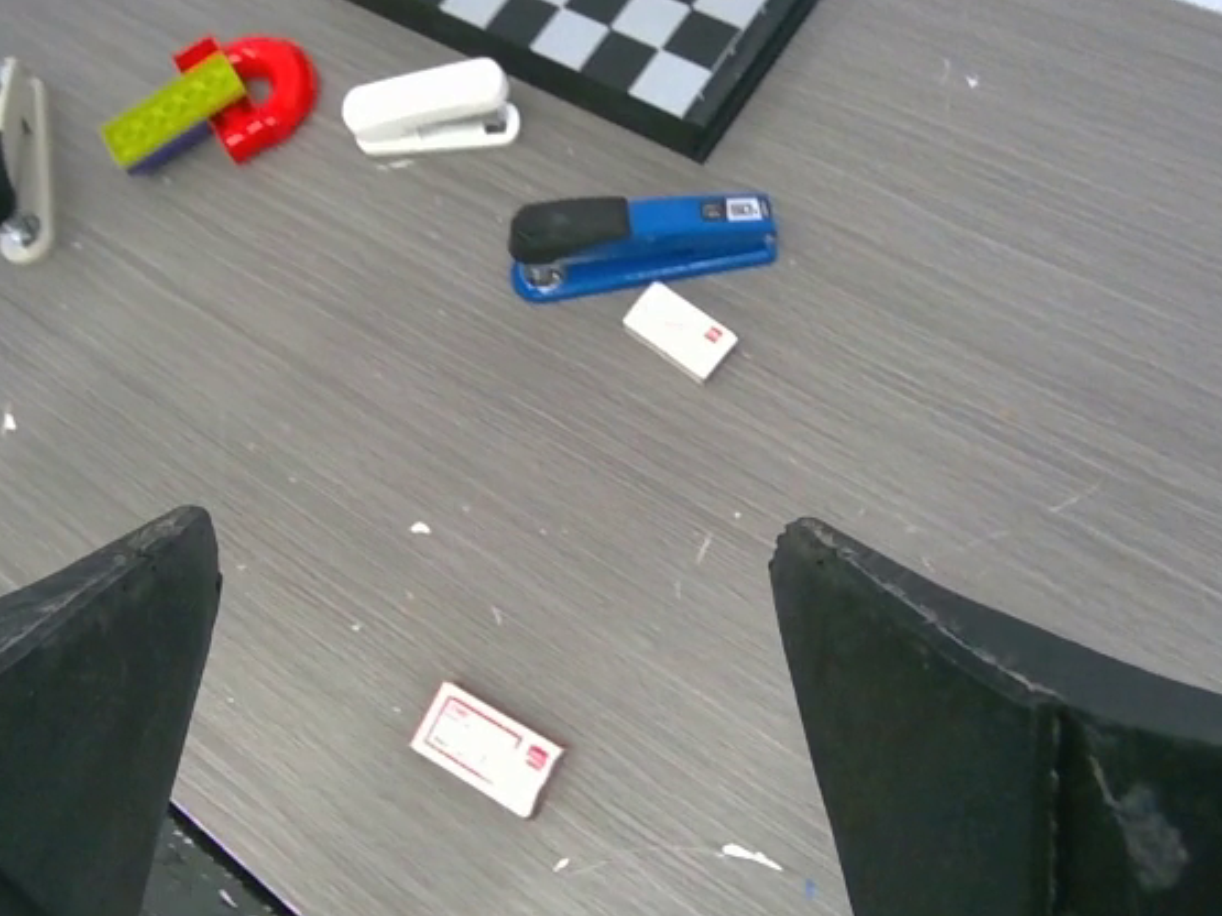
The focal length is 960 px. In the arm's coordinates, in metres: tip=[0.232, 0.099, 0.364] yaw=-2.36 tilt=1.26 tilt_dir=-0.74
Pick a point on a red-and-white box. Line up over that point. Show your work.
Red-and-white box: at (500, 758)
Spot straight below the gripper: (601, 720)
Gap right in the picture ≈ -0.049 m
Gap up in the picture ≈ -0.018 m
Picture right, in the arm's axes = (cos(yaw), sin(yaw)) = (cos(-2.36), sin(-2.36)) = (-0.710, -0.704)
Picture up, in the arm's axes = (-sin(yaw), cos(yaw)) = (0.704, -0.710)
Move = gap right × picture right + gap up × picture up = -0.049 × (-0.710, -0.704) + (-0.018) × (0.704, -0.710) = (0.022, 0.047) m
Target = tip + move = (0.232, 0.099) + (0.022, 0.047) = (0.254, 0.146) m
Length of the move = √(0.022² + 0.047²) = 0.052 m
Lined up to begin with (within 0.02 m)? 0.052 ≥ 0.02, so no
